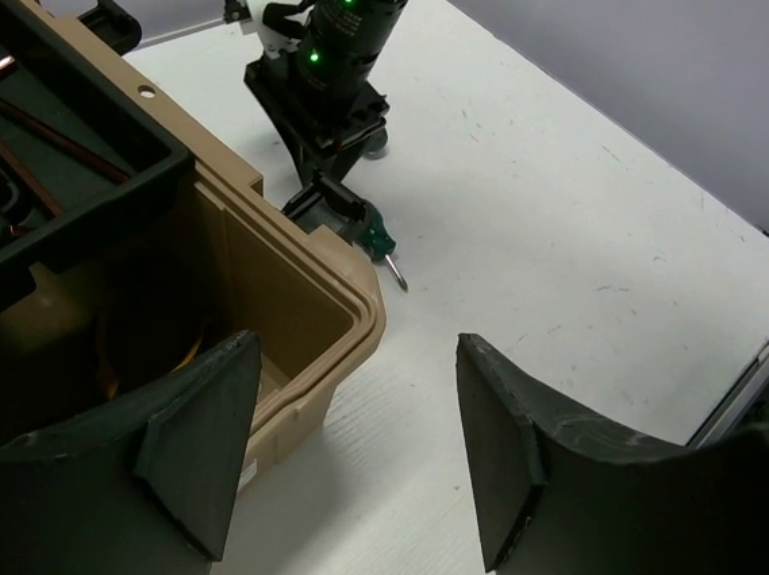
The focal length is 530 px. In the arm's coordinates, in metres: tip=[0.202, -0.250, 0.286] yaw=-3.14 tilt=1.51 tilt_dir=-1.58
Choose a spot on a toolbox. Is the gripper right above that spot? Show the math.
Toolbox: at (325, 259)
Spot straight below the gripper: (298, 534)
Error right in the picture: about -0.006 m, after correcting for the viewing angle (in raw pixels, the point is right of the landing spot)
Error up in the picture: about 0.104 m
Picture right, in the arm's axes = (cos(yaw), sin(yaw)) = (cos(-3.14), sin(-3.14)) = (-1.000, -0.002)
Picture up, in the arm's axes = (-sin(yaw), cos(yaw)) = (0.002, -1.000)
Move = error right * picture right + error up * picture up = -0.006 * (-1.000, -0.002) + 0.104 * (0.002, -1.000) = (0.006, -0.104) m
New position = tip + move = (0.202, -0.250) + (0.006, -0.104) = (0.208, -0.354) m
Length of the move = sqrt(0.006^2 + (-0.104)^2) = 0.104 m
Lined up (within 0.02 m)? 0.104 >= 0.02, so no
